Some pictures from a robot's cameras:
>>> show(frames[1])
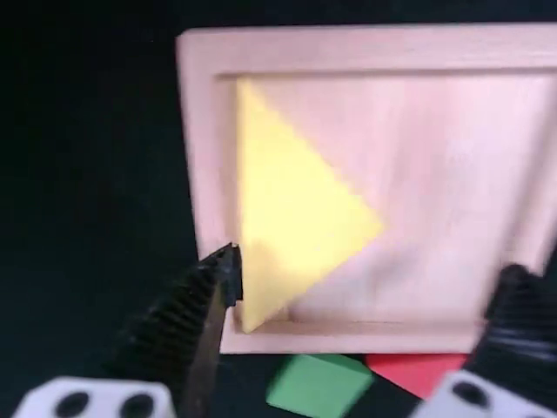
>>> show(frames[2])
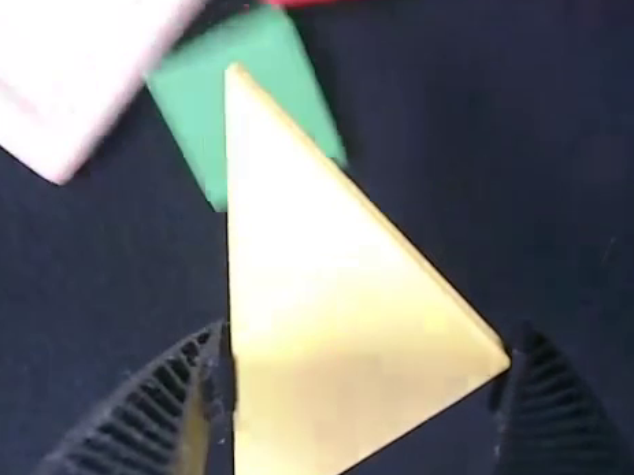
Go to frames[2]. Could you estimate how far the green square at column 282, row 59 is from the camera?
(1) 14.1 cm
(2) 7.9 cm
(1)
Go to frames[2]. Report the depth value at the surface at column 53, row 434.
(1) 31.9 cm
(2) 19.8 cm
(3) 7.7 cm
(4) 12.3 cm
(2)
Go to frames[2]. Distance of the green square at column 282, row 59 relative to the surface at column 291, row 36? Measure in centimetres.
0.5 cm
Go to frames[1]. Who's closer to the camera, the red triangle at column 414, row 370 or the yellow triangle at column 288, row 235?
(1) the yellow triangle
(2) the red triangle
(1)
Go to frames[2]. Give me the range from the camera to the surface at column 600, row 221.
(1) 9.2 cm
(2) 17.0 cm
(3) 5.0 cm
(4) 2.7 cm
(2)
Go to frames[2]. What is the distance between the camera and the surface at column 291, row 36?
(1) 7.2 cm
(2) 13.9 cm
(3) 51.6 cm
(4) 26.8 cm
(2)
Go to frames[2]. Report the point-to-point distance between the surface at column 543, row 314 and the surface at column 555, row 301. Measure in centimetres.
0.5 cm
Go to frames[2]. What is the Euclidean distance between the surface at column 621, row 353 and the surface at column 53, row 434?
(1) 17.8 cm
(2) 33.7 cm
(1)
